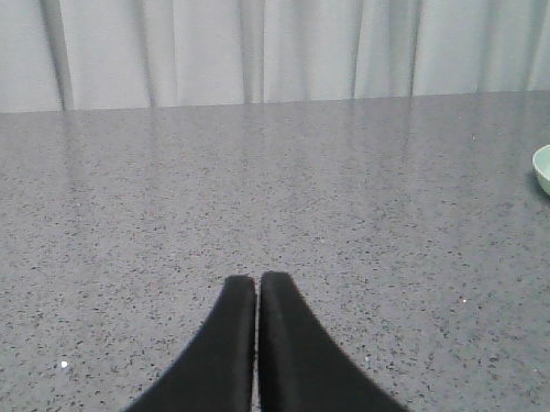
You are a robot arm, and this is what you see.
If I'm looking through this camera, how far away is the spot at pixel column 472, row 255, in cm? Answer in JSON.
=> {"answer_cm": 37.3}
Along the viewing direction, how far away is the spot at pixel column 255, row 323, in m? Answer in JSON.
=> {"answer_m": 0.105}
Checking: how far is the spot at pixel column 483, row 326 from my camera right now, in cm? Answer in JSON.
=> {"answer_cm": 30.4}
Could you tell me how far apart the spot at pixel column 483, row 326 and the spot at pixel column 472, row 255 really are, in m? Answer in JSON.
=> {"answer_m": 0.078}
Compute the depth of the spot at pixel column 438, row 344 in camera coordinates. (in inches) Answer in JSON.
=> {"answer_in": 11.4}
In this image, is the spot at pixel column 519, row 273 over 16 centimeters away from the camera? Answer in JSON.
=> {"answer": true}
